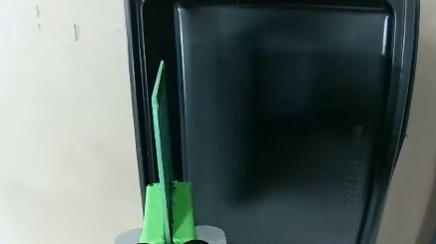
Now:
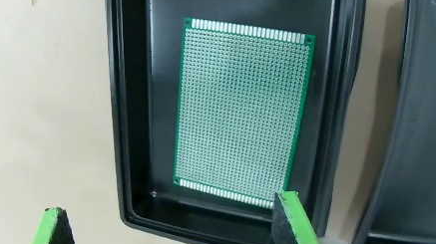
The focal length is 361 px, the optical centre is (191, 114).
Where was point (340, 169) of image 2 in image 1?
[390, 242]
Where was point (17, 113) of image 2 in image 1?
[67, 145]
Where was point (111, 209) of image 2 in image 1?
out of view
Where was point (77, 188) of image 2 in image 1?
[121, 225]
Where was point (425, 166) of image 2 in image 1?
out of view
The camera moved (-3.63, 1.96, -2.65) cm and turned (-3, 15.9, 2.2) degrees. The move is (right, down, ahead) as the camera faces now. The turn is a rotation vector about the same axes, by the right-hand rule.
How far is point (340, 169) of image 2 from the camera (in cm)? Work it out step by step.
In image 1: (390, 242)
Lens distortion: too large to triangulate
Estimated depth ≈ 21.4 cm
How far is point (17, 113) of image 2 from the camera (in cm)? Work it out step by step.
In image 1: (67, 145)
Lens distortion: too large to triangulate
Estimated depth ≈ 29.6 cm
